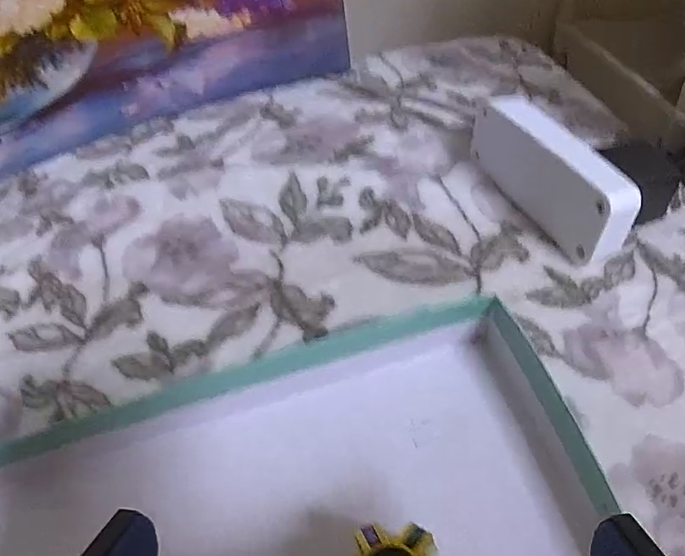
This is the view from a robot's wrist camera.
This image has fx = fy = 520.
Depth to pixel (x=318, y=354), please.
about 220 millimetres

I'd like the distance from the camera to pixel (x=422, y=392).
about 229 millimetres

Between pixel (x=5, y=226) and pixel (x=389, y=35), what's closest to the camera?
pixel (x=5, y=226)

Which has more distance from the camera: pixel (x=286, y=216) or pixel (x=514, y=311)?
pixel (x=286, y=216)

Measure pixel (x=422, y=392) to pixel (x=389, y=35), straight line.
about 389 millimetres

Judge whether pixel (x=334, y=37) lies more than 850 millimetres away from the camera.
no

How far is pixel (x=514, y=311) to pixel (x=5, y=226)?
about 368 millimetres

